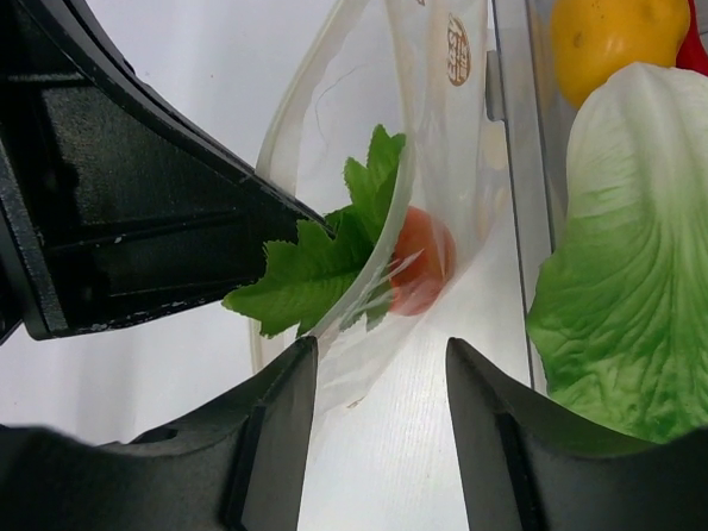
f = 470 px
Q1. right of the claw: the yellow pepper at pixel (601, 32)? Format: JSON
A1. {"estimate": true}

Q2. What forward advance puts the fingertips level with the yellow pepper at pixel (601, 32) in centimeters? Round it. Format: JSON
A2. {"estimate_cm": 16}

Q3. does the gripper need to shift right to line up with the red chili at pixel (694, 58)
Format: JSON
A3. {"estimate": true}

